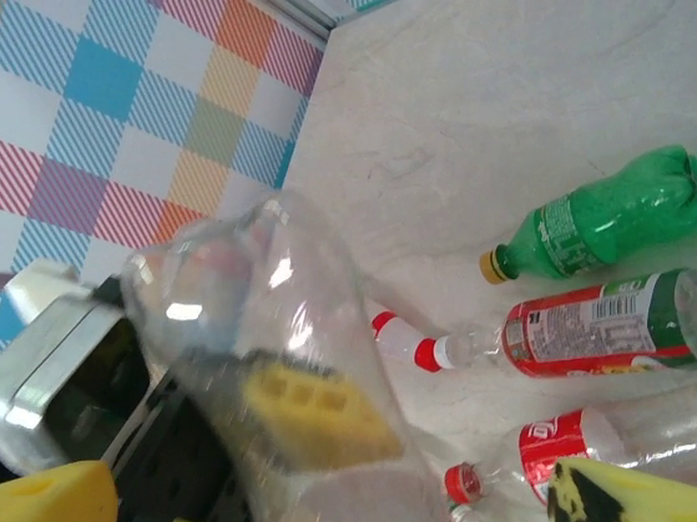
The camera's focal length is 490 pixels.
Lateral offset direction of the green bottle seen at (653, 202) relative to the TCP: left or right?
right
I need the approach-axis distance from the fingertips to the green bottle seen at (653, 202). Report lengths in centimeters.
24.3 cm
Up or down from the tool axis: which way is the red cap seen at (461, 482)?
down
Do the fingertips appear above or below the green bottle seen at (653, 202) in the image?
below
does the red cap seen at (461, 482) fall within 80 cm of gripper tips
yes
